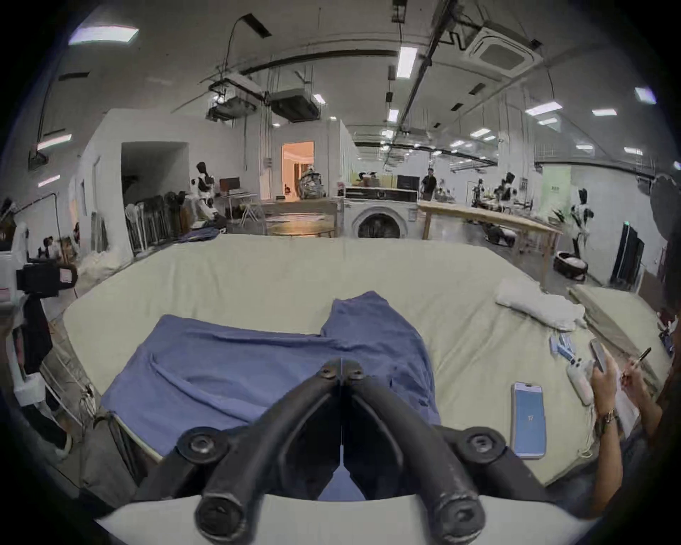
1. How far back from the lens is pixel (494, 292) in mm?
543 mm.
2. Checking: how far is pixel (313, 308) from my camera right now in mm?
503 mm.
3. nearer the camera? pixel (242, 249) or pixel (510, 195)
Pixel (242, 249).
4. What's the z-distance of pixel (257, 257) from the camera in mm?
826 mm.
5. Which is the closer of the two, pixel (332, 272) or pixel (284, 172)?
Pixel (332, 272).
6. How far is pixel (242, 249) from pixel (284, 172) in mm?
6390 mm.
